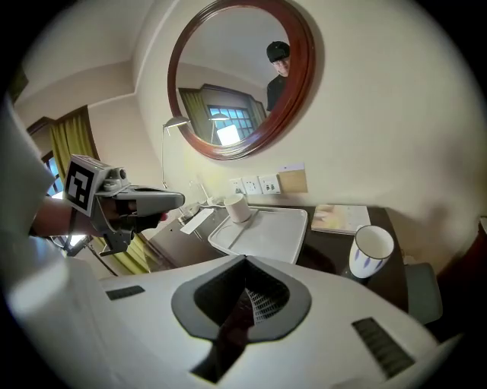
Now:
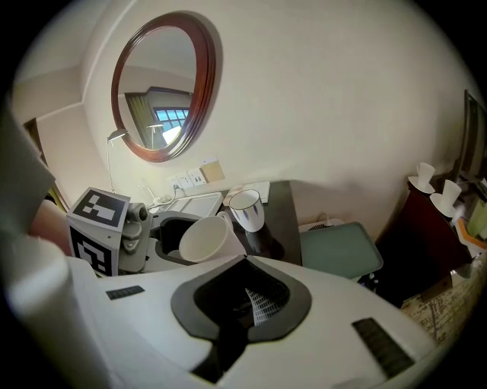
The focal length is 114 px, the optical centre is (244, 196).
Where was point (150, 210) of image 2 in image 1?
[202, 210]
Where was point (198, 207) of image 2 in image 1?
[276, 223]
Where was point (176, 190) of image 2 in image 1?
[238, 194]
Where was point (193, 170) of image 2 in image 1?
[267, 176]
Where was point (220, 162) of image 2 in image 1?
[306, 172]
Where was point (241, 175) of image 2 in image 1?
[330, 191]
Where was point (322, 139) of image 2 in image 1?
[423, 165]
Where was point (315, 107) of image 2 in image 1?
out of view
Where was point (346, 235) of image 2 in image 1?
out of view
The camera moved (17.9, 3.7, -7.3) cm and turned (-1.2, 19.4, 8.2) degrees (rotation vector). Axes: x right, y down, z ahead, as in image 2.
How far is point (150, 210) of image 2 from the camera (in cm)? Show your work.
Match in image 1: (202, 210)
Lens distortion: too large to triangulate
Estimated depth ≈ 67.6 cm
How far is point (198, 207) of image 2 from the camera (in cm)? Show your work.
Match in image 1: (276, 223)
Lens distortion: small
With the camera's turn undone = (276, 223) rotated by (1.2, -19.4, -8.2) degrees = (240, 218)
Disparity in x = 240 - 198 = 42 px
Pixels from centre = 240 - 244 = -4 px
Depth = (focal length × move right - pixels from centre × move ahead) / disparity = (114 × 17.9 - (-4) × (-7.3)) / 42 = (2040.6 - 29.2) / 42 = 2011.4 / 42 = 47.9 cm
